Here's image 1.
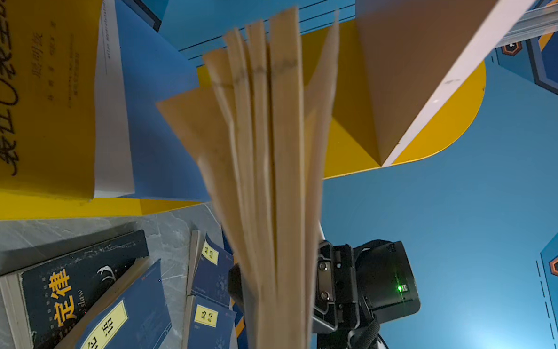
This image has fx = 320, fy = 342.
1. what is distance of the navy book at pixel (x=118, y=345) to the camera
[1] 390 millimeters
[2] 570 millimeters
[1]
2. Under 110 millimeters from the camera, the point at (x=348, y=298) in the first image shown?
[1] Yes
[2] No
[2]
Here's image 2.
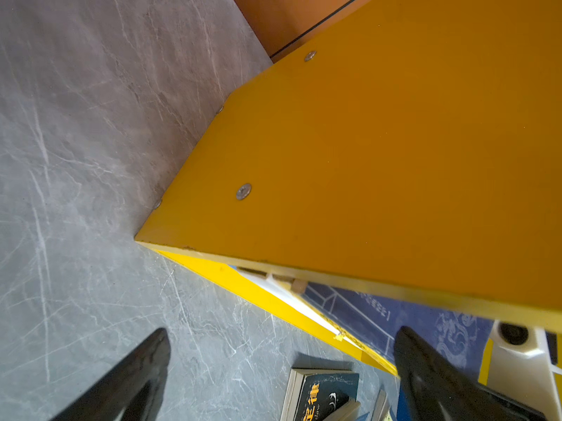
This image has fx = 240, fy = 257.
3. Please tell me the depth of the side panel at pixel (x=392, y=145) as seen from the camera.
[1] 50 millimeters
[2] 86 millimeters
[2]
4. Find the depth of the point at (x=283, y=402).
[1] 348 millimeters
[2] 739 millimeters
[1]
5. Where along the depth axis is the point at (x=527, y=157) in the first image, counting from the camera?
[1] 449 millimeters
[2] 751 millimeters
[2]
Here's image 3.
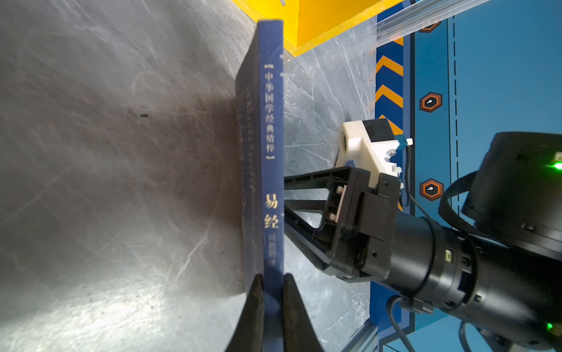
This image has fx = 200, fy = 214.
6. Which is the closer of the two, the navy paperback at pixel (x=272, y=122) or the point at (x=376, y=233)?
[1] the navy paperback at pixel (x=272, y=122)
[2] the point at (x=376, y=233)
[1]
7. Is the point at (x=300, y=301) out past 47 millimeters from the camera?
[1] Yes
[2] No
[1]
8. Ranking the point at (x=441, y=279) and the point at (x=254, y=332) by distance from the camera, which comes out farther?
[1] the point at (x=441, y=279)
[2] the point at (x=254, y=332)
[1]
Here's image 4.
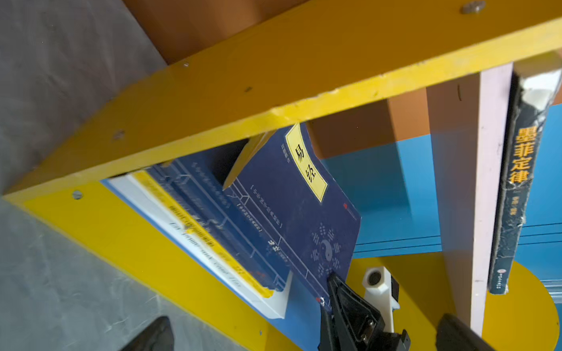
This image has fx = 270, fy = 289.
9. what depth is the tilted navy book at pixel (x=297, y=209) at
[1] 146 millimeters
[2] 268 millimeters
[2]
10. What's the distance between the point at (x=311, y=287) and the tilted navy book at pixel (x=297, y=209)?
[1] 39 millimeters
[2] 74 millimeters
[2]
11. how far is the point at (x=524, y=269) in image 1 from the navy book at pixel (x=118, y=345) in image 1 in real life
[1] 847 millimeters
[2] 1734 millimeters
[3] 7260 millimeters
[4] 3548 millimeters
[1]
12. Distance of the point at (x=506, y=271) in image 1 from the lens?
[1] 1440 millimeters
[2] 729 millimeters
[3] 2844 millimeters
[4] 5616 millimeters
[2]
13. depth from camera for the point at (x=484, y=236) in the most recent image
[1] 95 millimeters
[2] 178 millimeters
[2]
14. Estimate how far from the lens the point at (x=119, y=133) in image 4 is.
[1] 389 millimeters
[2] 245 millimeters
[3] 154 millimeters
[2]
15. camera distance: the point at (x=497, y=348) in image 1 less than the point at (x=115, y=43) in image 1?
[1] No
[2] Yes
[1]
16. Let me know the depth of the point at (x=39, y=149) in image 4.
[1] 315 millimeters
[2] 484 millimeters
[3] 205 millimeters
[1]
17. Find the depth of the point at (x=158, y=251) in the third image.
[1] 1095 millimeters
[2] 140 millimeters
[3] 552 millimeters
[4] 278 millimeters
[2]
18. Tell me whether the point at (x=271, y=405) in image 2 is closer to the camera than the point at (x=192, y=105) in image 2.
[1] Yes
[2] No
[2]
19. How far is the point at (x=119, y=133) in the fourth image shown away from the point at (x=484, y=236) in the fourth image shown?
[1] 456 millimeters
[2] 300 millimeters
[2]
